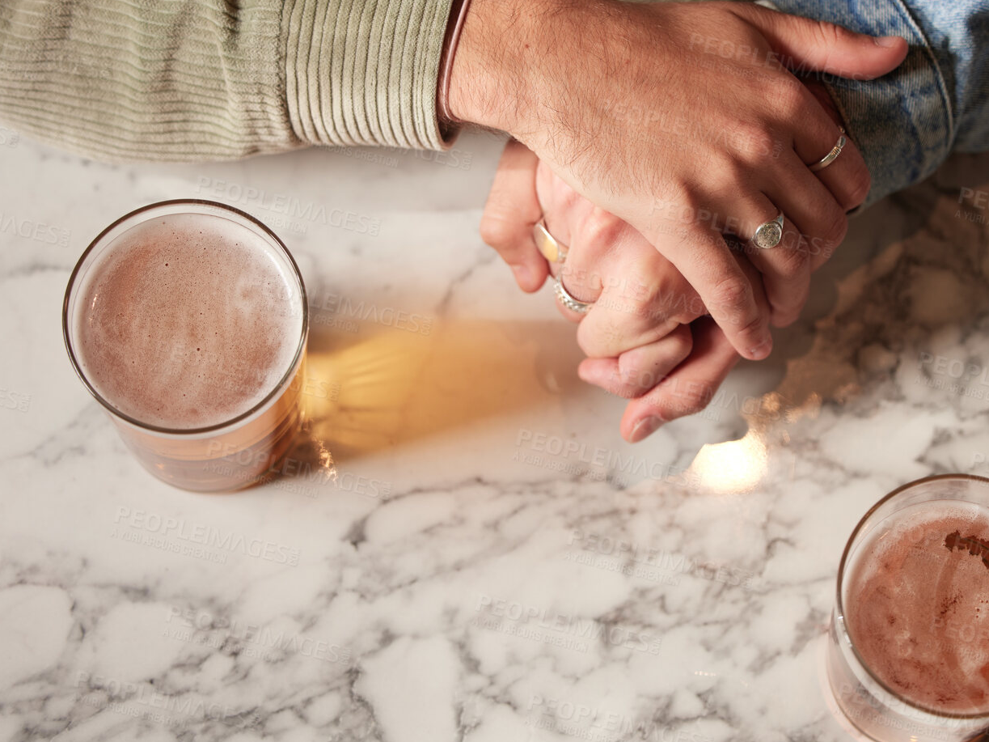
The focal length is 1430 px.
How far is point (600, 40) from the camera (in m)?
0.538
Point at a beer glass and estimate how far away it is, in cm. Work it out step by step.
Pixel: (175, 348)
Edge pixels: (155, 205), (236, 488)
Size in pixels = √((236 - 155)² + (488 - 205)²) = 294 px
True size ≈ 10.6 cm
Depth = focal length × true size / size in pixels = 1430 × 10.6 / 294 = 51.6 cm
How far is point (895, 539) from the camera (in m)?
0.519
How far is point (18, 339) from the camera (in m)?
0.563
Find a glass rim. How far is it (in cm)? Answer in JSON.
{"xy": [850, 633], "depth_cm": 49.8}
